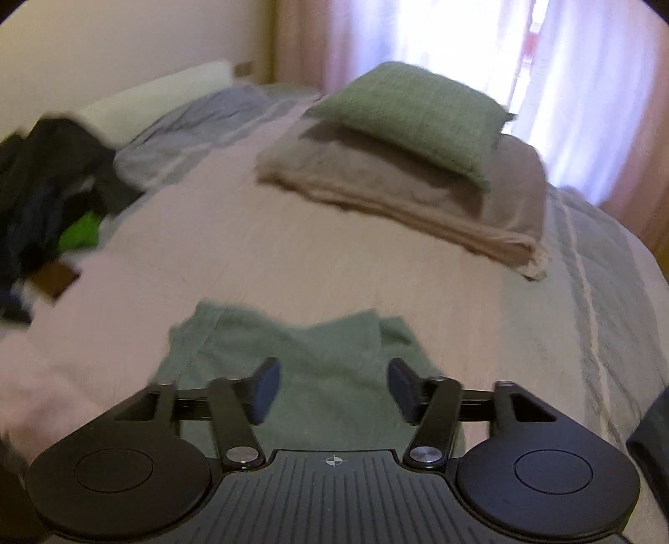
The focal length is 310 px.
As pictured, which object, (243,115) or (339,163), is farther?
(243,115)

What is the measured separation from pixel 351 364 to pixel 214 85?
1.25 meters

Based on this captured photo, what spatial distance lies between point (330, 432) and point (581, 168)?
169.9cm

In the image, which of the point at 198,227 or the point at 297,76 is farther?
the point at 297,76

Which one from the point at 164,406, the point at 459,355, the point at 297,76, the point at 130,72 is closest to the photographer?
the point at 164,406

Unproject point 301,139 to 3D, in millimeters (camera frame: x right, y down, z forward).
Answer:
(-59, -325, 630)

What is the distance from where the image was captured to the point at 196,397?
3.30 inches

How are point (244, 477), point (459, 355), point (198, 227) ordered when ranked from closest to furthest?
point (244, 477)
point (459, 355)
point (198, 227)

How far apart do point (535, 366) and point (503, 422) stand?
44.1 cm

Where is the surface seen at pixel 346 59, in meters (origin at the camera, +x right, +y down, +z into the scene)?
(0.089, -1.108, 1.216)

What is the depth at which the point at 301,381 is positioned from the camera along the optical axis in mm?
375

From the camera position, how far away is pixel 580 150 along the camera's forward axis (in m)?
1.05

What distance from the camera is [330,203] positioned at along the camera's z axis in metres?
0.63

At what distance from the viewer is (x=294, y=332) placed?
0.42 meters

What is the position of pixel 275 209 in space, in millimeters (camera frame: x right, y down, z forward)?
(-106, -160, 610)

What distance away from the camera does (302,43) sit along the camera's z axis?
4.137 ft

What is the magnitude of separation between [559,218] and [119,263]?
1.16 m

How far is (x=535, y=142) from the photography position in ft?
3.80

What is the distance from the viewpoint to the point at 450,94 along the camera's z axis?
532 millimetres

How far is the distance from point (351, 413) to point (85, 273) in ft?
1.77

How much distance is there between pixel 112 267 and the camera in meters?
0.49

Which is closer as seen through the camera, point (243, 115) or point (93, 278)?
point (93, 278)

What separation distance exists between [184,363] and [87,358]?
0.17 meters
